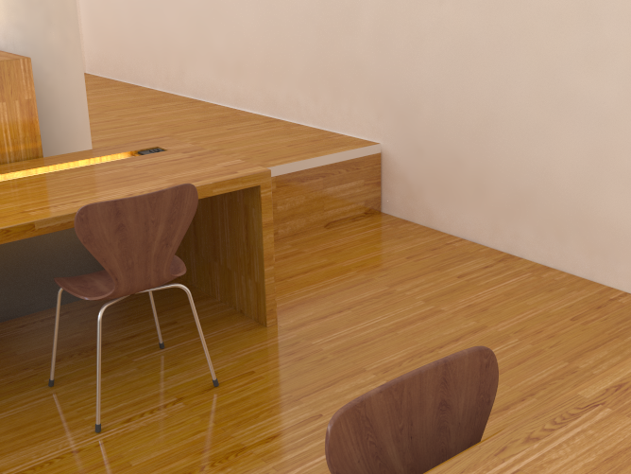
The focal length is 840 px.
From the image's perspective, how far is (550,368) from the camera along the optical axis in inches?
110

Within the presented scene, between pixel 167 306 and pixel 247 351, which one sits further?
pixel 167 306

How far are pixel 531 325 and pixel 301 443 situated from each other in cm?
111

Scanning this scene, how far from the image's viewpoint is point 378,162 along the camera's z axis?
14.3 ft

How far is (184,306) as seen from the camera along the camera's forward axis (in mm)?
3373

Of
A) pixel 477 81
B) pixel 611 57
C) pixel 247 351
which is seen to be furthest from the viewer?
pixel 477 81

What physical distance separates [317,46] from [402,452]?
3508 mm

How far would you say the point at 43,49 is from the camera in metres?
3.59

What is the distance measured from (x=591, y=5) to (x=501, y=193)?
0.94 metres

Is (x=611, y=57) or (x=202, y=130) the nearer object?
(x=611, y=57)

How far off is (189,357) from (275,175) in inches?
49.8

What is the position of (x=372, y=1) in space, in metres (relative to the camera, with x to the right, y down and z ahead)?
(0.29, -1.18, 4.17)

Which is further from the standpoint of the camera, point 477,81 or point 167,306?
point 477,81

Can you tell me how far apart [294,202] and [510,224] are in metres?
1.04

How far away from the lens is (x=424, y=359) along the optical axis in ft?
9.47

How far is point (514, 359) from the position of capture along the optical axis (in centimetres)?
287

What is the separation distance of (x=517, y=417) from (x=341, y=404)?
54 cm

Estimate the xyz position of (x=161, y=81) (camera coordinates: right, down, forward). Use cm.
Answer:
(-112, -113, 610)

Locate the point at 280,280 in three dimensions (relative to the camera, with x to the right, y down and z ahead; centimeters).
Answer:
(-15, 19, 360)

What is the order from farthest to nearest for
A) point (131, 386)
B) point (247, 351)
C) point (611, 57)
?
point (611, 57) → point (247, 351) → point (131, 386)

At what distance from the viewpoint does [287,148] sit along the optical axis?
169 inches

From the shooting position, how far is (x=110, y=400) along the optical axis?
8.83 feet

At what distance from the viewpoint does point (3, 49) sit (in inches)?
140
